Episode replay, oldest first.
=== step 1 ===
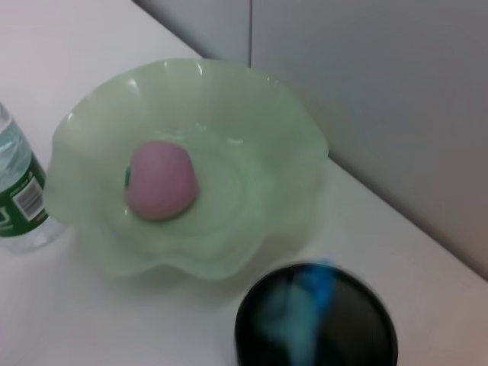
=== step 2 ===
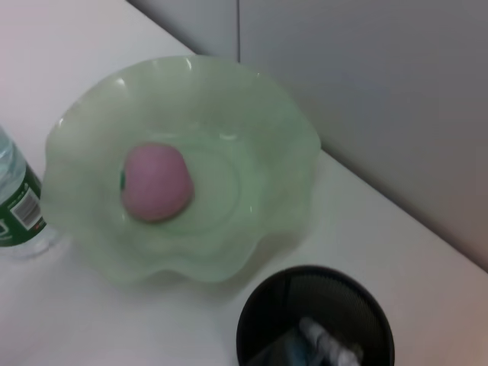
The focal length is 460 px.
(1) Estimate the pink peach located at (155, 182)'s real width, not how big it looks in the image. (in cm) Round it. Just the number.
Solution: 6
